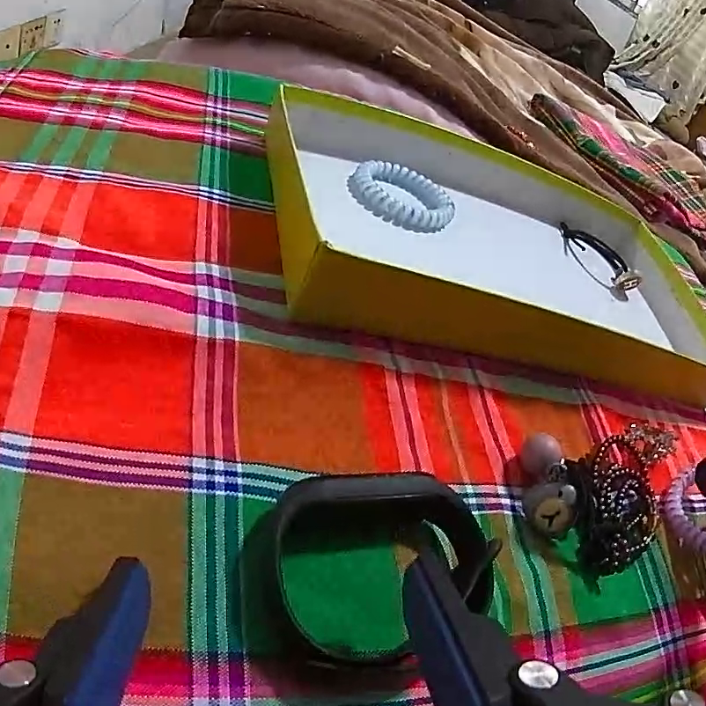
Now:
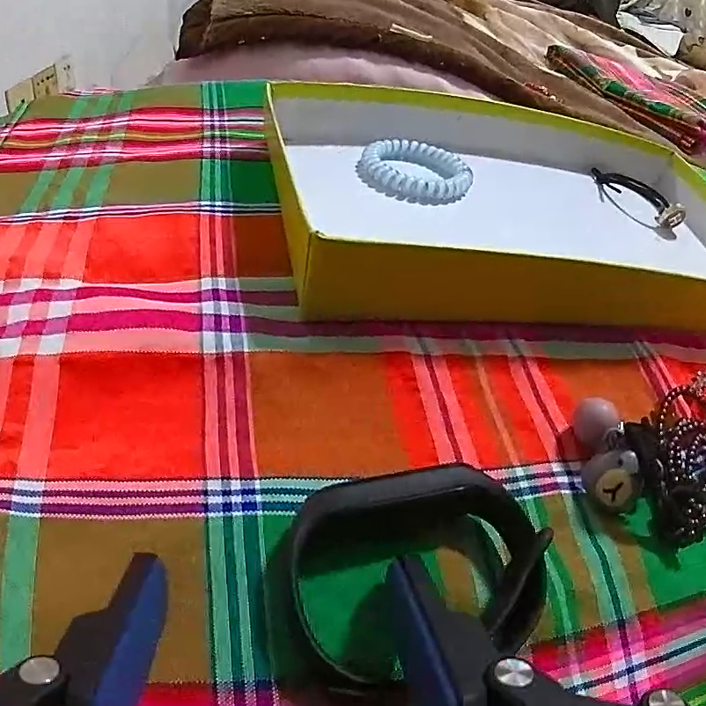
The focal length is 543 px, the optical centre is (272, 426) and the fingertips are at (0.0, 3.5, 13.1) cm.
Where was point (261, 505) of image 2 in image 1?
[242, 488]
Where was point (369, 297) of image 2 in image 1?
[355, 309]
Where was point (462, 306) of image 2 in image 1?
[434, 331]
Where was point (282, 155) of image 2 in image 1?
[292, 158]
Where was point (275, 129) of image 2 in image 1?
[286, 132]
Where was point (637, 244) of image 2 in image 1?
[593, 300]
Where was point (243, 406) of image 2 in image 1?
[229, 392]
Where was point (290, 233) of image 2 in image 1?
[284, 234]
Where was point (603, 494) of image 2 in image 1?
[541, 519]
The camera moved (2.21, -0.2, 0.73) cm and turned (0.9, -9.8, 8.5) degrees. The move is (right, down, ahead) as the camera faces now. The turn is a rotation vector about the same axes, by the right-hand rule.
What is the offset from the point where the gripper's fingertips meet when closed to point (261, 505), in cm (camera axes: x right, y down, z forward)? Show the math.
Match in image 1: (242, 488)
Lens distortion: small
Corrected for the turn = (242, 488) rotated by (-0.9, 9.8, -8.5) degrees = (345, 494)
Shift in x = 345 - 261 = 84 px
Pixels from centre = 345 - 272 = 73 px
Depth = (focal length × move right - pixels from centre × move ahead) / shift = (543 × 2.21 - 73 × 0.73) / 84 = (1200.03 - 53.29) / 84 = 1146.74 / 84 = 13.7 cm
Right of the camera = (x - centre x) × depth / focal length = (261 - 272) × 13.7 / 543 = -0.3 cm
Down from the camera = (y - centre y) × depth / focal length = (505 - 426) × 13.7 / 543 = 2.0 cm
Offset = (right, down, depth) - fingertips = (-0.3, 2.0, 13.7) - (0.0, 3.5, 13.1) = (-0.3, -1.5, 0.6) cm
Would the fingertips close on that exact spot? maybe
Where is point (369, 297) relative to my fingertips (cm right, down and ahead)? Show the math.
Match in image 1: (355, 309)
Lens distortion: small
Corrected for the turn = (355, 309) rotated by (-0.9, 9.8, -8.5) degrees = (434, 295)
Shift in x = 434 - 369 = 65 px
Pixels from centre = 434 - 272 = 162 px
Depth = (focal length × move right - pixels from centre × move ahead) / shift = (543 × 2.21 - 162 × 0.73) / 65 = (1200.03 - 118.26) / 65 = 1081.77 / 65 = 16.6 cm
Right of the camera ≈ 3.0 cm
Down from the camera ≈ -4.1 cm
Offset = (right, down, depth) - fingertips = (3.0, -4.1, 16.6) - (0.0, 3.5, 13.1) = (3.0, -7.6, 3.5) cm
Would the fingertips close on that exact spot? no
